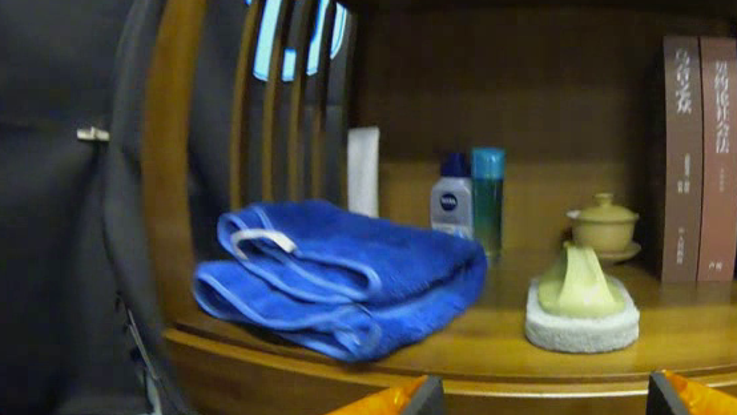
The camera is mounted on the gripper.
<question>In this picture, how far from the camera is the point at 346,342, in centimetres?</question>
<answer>23 cm</answer>
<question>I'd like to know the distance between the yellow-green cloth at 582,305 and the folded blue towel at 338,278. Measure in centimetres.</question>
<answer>15 cm</answer>
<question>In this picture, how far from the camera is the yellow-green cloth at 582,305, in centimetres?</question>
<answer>23 cm</answer>
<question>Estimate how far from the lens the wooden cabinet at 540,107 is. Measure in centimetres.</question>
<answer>50 cm</answer>
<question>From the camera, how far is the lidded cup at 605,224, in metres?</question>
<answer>0.40 m</answer>
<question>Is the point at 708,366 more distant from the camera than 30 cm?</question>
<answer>no</answer>
